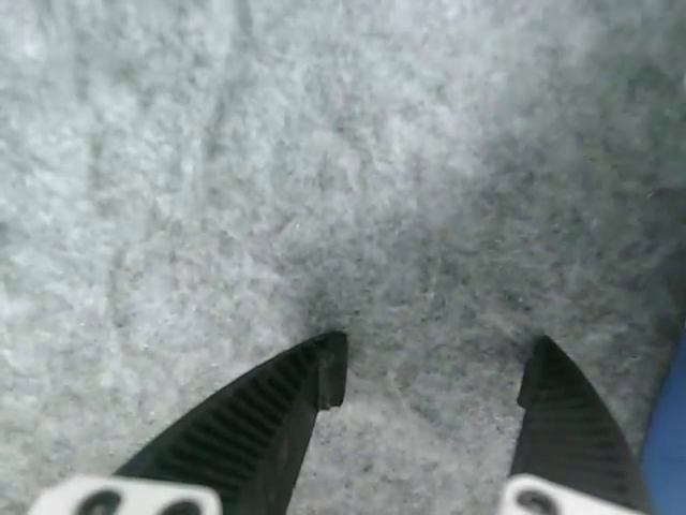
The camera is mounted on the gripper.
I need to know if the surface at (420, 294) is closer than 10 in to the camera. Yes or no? yes
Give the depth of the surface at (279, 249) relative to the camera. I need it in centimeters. approximately 10.3 cm
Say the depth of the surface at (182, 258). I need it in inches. approximately 4.1 in
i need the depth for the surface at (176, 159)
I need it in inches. approximately 3.8 in
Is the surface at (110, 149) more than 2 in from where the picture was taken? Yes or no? yes
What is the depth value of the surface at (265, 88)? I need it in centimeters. approximately 9.1 cm
